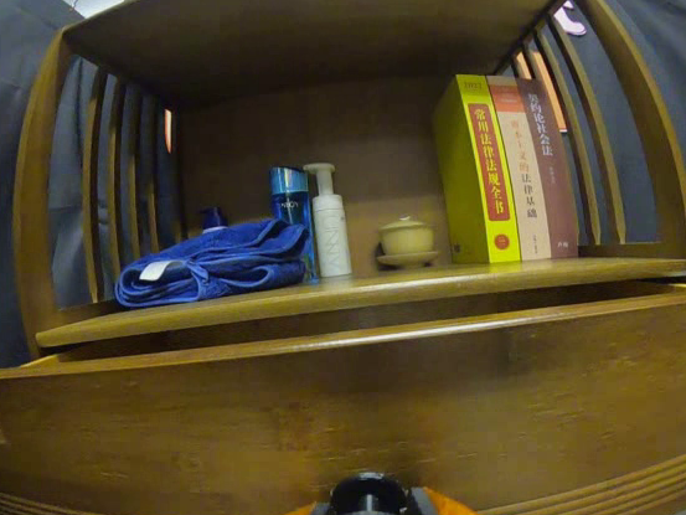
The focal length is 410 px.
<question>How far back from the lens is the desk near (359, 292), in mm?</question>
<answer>261 mm</answer>
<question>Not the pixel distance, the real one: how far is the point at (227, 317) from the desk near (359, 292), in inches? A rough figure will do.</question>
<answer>4 in</answer>
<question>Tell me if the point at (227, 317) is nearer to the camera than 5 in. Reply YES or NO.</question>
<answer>NO</answer>
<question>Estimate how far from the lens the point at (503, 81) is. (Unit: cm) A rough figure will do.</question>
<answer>47 cm</answer>
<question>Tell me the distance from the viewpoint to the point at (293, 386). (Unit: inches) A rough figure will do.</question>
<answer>6 in</answer>
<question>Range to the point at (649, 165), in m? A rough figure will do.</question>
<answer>0.29 m</answer>
